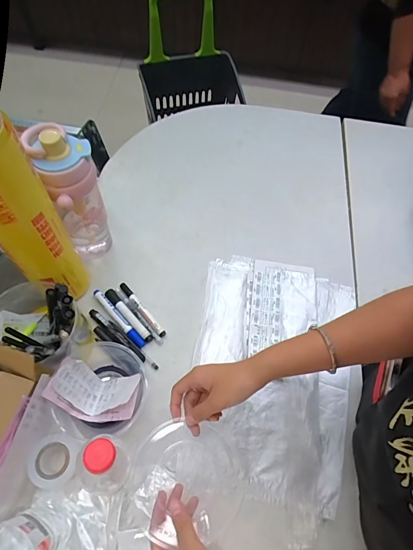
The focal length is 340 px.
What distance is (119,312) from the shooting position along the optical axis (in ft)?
2.112

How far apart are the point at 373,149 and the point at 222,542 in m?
0.992

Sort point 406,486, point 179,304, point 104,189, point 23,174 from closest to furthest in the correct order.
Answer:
point 406,486 < point 23,174 < point 179,304 < point 104,189

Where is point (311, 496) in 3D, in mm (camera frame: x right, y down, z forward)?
(157, 334, 515)

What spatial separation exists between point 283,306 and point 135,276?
30.1 cm

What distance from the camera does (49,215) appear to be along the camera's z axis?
48.7 centimetres

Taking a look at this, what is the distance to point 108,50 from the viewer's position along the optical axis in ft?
7.617

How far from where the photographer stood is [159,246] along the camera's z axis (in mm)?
745

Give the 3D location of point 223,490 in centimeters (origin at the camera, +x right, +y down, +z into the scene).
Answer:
(2.7, 33.0, 52.3)

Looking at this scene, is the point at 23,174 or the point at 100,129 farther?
the point at 100,129

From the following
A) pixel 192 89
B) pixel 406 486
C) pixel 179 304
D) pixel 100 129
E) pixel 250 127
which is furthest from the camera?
pixel 100 129

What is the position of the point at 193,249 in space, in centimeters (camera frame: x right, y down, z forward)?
(-2.9, -5.4, 74.1)

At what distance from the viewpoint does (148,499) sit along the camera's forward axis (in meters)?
0.511

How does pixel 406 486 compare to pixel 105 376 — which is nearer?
pixel 406 486

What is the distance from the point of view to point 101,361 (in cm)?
59.8

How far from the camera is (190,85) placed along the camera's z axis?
145.9cm

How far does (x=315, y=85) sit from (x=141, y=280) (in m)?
2.087

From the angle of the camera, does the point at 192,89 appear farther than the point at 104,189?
Yes

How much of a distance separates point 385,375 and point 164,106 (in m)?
1.416

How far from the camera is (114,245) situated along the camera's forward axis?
73.0 cm

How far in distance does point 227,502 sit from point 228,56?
1.509m

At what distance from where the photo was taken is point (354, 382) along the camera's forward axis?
23.66 inches

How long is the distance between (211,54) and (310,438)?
1.378m
